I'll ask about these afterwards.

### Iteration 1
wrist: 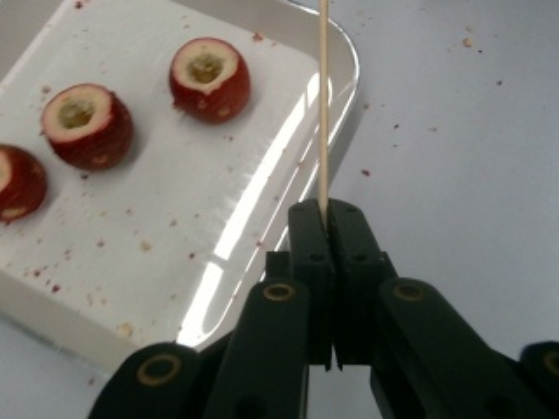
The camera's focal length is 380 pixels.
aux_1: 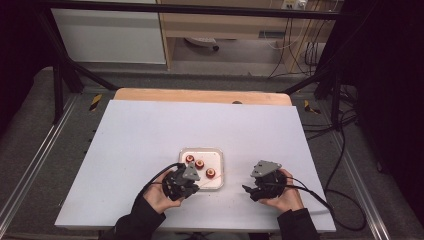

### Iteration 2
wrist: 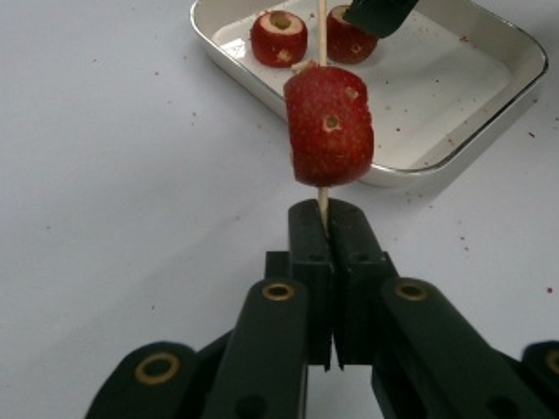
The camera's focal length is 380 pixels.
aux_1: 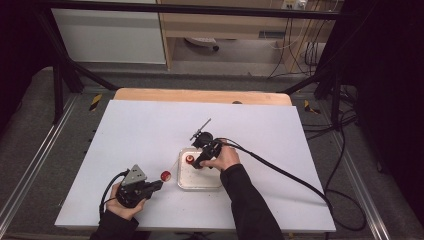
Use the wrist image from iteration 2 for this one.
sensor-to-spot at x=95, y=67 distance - 19cm
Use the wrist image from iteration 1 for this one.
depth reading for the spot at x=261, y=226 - 14cm
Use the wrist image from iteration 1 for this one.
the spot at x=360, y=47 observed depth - 17cm
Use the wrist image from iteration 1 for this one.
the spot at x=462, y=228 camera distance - 14cm
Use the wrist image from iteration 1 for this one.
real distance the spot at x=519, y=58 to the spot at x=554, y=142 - 4cm
